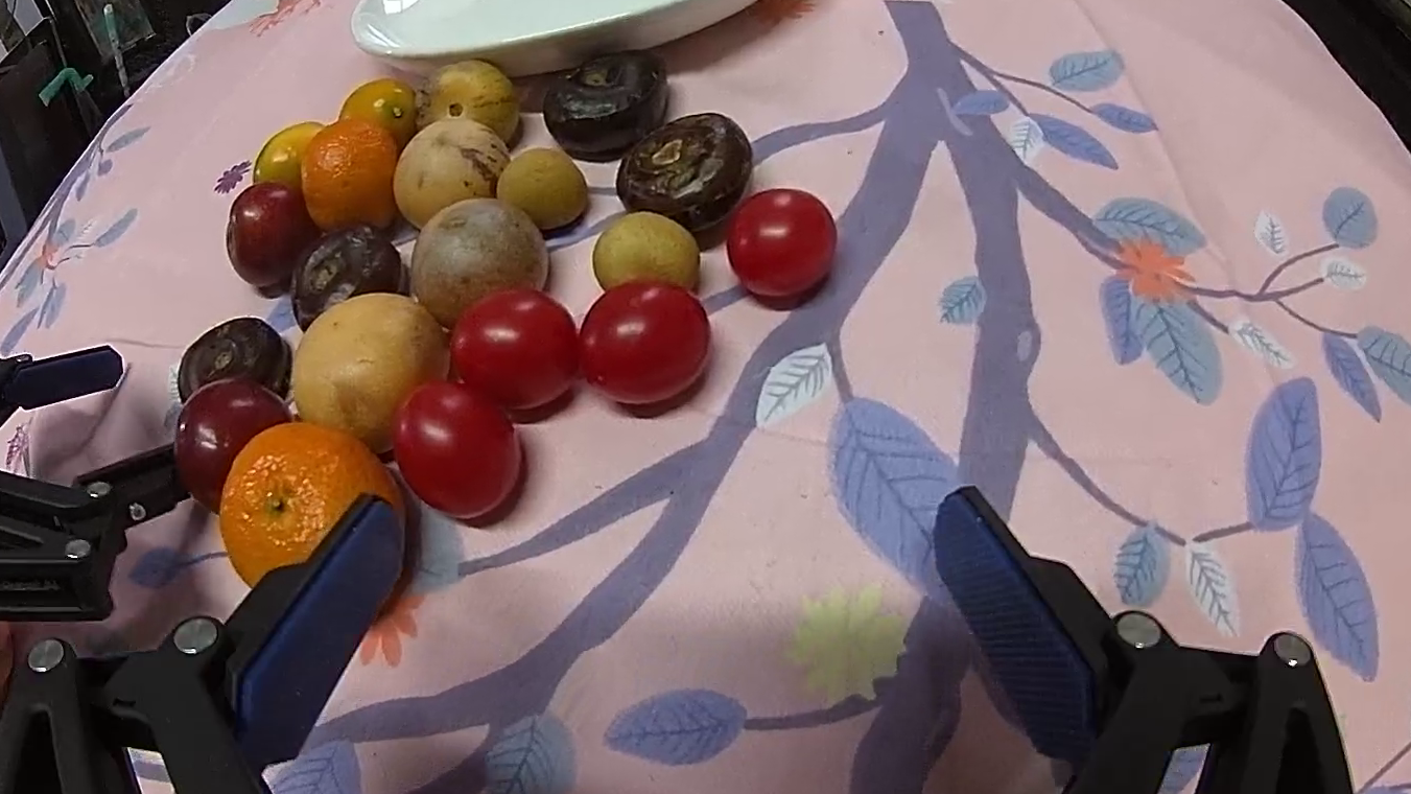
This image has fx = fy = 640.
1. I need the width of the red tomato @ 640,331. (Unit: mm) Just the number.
30
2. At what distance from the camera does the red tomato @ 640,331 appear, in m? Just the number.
0.145
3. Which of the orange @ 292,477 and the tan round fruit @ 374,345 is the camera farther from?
tan round fruit
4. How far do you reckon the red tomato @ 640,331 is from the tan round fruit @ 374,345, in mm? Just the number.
67
